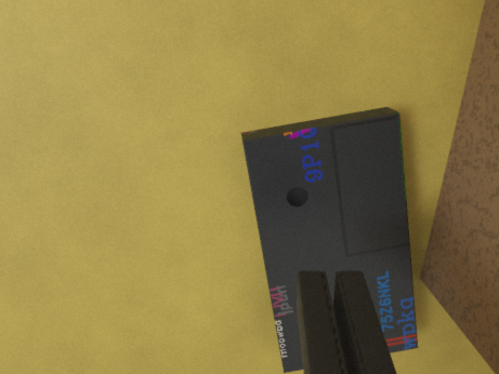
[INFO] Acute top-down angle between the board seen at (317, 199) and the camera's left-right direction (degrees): 80
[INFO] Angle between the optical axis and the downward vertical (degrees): 20
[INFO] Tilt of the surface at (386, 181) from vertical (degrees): 90
